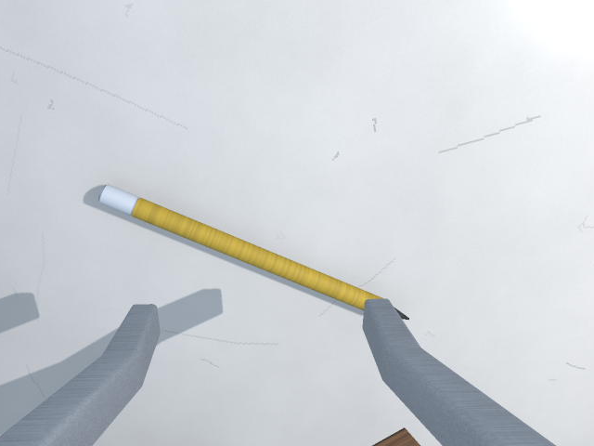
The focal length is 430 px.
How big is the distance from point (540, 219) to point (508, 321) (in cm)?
5.2

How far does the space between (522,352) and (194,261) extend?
0.546 feet

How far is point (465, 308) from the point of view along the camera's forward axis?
0.690ft

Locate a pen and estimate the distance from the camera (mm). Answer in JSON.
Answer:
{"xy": [234, 247], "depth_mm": 181}

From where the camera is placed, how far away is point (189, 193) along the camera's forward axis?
0.179 meters

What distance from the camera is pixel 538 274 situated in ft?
0.677

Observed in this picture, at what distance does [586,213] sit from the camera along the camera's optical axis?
19.7cm

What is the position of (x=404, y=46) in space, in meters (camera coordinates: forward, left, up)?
(0.166, -0.040, 0.066)

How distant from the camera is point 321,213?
187 millimetres

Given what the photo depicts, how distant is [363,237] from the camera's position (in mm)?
193

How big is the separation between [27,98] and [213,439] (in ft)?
0.616

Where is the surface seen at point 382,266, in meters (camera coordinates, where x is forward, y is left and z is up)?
(0.199, -0.039, -0.020)

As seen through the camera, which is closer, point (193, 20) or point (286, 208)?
point (193, 20)

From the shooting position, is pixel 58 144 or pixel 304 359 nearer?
pixel 58 144

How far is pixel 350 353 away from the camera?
21.5 cm

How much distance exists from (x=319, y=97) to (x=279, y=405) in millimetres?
155

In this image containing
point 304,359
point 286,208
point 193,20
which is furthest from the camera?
point 304,359

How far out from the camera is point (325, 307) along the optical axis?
0.670ft
